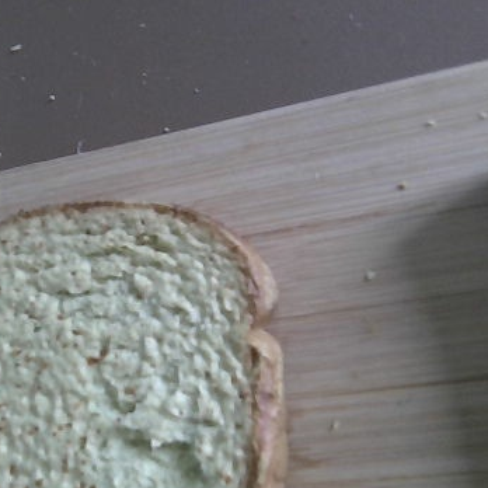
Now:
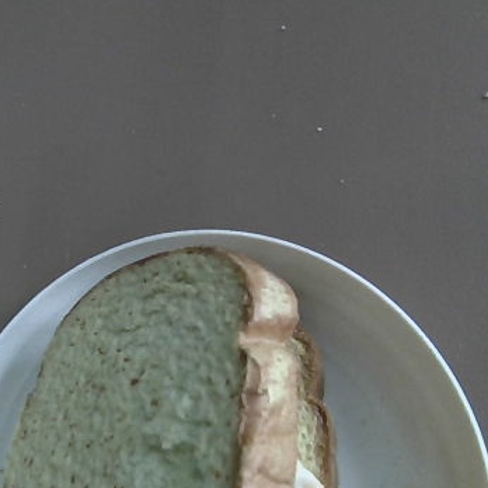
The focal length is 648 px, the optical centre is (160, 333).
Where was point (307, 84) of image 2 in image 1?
out of view
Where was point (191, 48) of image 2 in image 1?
out of view
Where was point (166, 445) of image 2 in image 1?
moved
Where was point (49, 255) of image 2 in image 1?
out of view
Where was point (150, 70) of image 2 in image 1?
out of view
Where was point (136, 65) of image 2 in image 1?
out of view
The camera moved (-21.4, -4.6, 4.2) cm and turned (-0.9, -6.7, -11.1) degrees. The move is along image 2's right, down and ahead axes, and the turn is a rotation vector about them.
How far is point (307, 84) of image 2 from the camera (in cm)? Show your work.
Match in image 1: out of view, so can't triangulate
Estimated depth ≈ 27.2 cm
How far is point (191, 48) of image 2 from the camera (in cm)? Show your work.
Match in image 1: out of view, so can't triangulate
Estimated depth ≈ 29.6 cm
